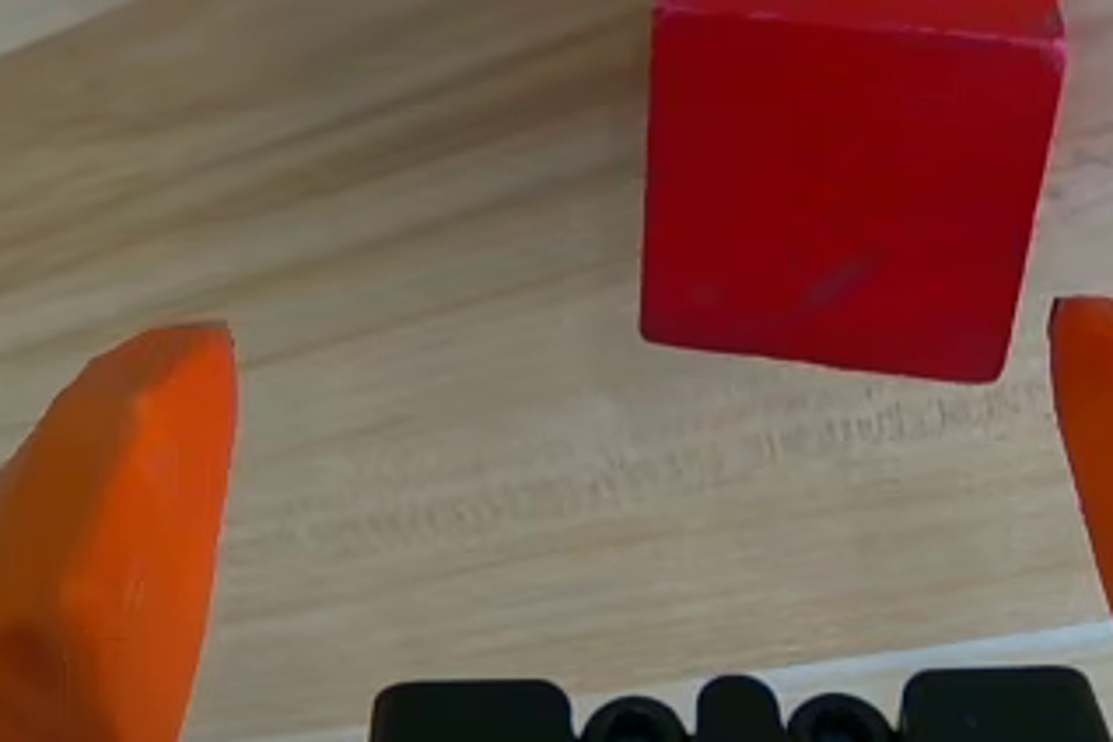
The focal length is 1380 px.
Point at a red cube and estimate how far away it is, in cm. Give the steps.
Location: (852, 141)
Endpoints: (650, 122), (1048, 156)
Apparent span = √((1048 - 650)² + (156 - 122)²) = 399 px
True span ≈ 3.9 cm
Depth = focal length × true span / apparent span = 1380 × 3.9 / 399 = 13.5 cm
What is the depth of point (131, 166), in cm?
20.7
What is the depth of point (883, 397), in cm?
20.0
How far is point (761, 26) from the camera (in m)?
0.132
